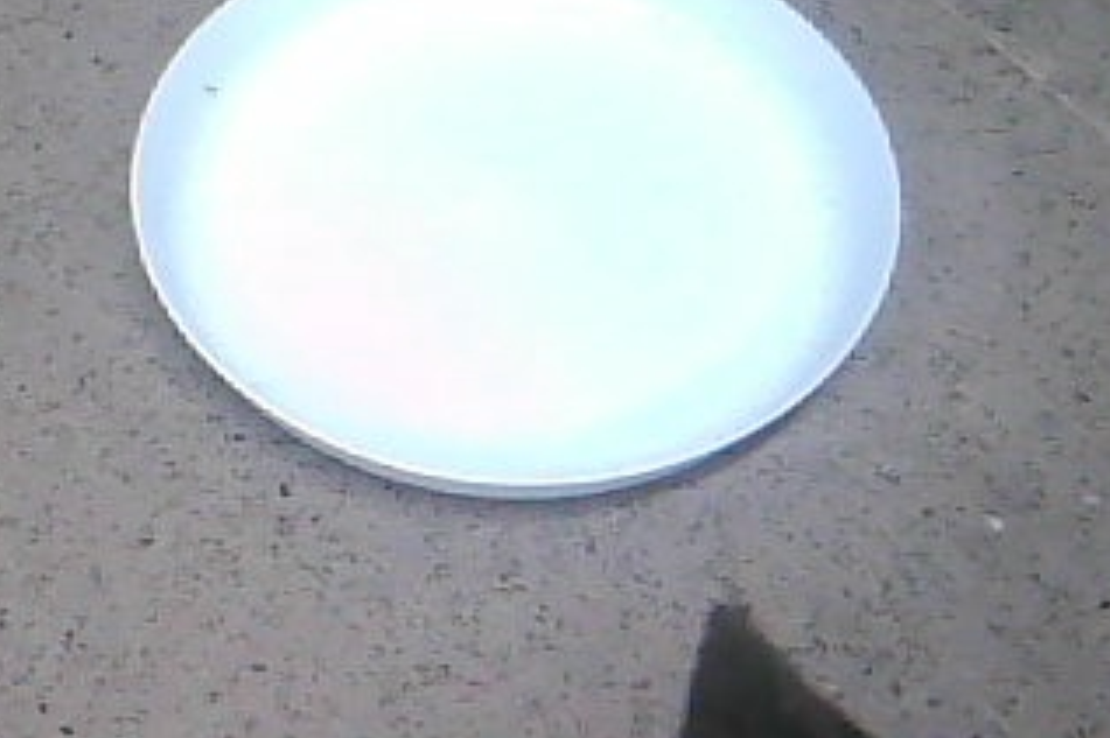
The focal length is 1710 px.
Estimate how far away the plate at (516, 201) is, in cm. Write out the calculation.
True size ~ 18.1 cm
Edge pixels: (134, 204), (898, 204)
Size in the image = 898 - 134 = 764 px
Distance from the camera = focal length * true size / size in the image = 1710 * 18.1 / 764 = 40.5 cm
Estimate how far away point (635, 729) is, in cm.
34.9
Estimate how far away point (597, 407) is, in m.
0.390
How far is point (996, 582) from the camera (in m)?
0.366
